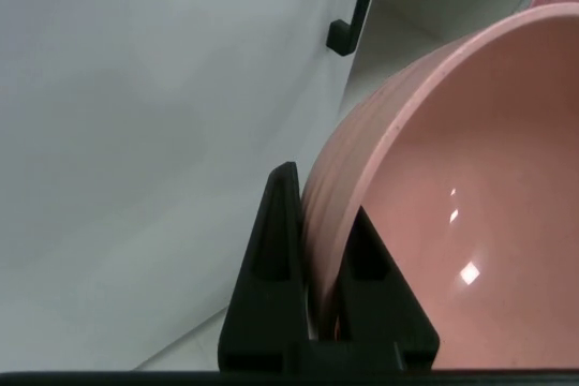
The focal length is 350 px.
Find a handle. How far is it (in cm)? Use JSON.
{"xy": [343, 33], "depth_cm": 26.7}
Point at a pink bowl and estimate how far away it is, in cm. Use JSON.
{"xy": [474, 156], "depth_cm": 15.2}
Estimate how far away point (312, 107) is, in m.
0.339
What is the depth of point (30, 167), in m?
0.201
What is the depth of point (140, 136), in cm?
23.6
